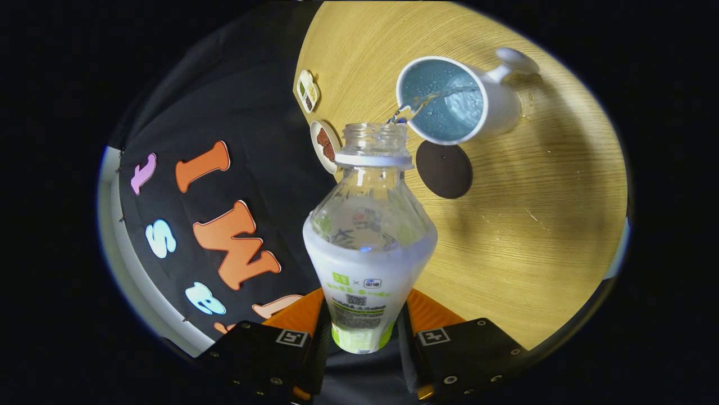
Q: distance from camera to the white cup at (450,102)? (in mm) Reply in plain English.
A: The depth of the white cup at (450,102) is 172 millimetres.
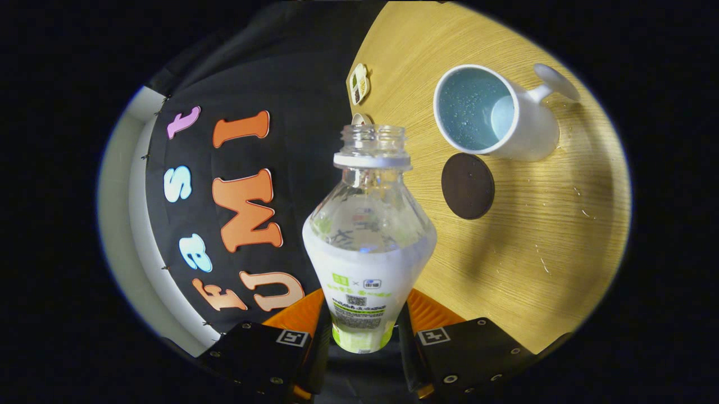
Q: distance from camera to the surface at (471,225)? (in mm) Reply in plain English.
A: The depth of the surface at (471,225) is 251 millimetres.
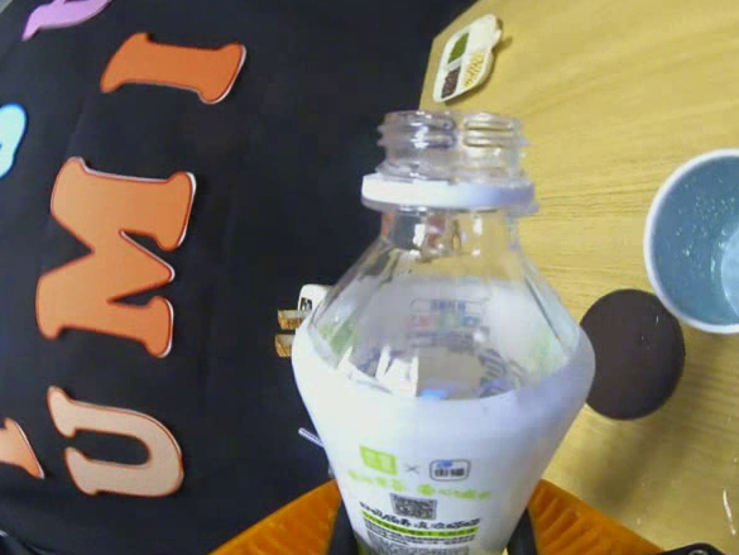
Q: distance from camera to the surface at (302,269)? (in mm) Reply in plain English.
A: The depth of the surface at (302,269) is 716 millimetres.
